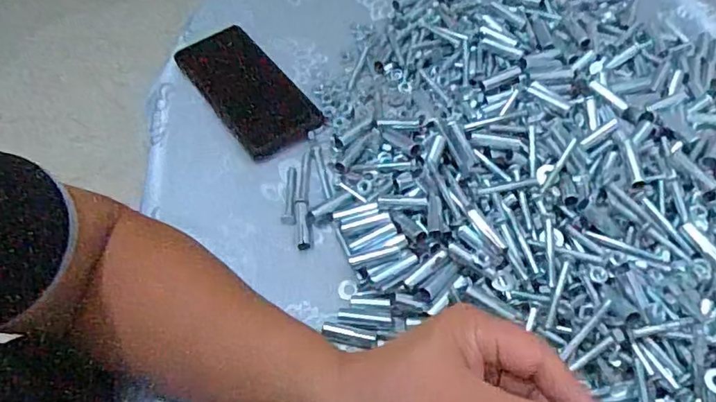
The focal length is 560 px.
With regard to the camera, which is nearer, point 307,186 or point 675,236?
point 675,236

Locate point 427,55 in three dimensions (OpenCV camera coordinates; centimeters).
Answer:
(6.7, -14.1, 53.8)

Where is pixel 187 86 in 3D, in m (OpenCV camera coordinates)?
(-0.164, -0.110, 0.536)

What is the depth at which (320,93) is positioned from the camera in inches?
20.88

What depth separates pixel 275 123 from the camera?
1.682 feet

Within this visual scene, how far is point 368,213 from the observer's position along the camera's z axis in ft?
1.46

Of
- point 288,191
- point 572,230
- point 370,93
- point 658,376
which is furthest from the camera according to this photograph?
point 370,93

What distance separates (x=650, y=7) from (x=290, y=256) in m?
0.46

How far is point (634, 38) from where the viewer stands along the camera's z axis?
545 mm

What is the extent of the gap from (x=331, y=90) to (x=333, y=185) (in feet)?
0.36

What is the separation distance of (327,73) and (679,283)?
348 mm

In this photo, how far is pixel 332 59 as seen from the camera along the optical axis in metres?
0.55

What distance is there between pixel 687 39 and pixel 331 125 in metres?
0.37

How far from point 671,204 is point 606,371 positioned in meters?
0.14

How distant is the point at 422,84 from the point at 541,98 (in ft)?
0.36

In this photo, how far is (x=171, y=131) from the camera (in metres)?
0.51

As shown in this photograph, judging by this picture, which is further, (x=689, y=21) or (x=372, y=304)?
(x=689, y=21)

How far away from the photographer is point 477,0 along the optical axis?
58.8 centimetres

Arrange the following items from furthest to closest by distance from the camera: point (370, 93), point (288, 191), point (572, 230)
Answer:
point (370, 93) → point (288, 191) → point (572, 230)

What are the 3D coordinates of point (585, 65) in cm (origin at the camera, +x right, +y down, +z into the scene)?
(20.8, -12.4, 50.9)

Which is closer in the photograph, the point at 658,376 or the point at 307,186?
the point at 658,376

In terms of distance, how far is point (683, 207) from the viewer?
414 millimetres

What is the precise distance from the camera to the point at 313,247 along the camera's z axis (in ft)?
1.47
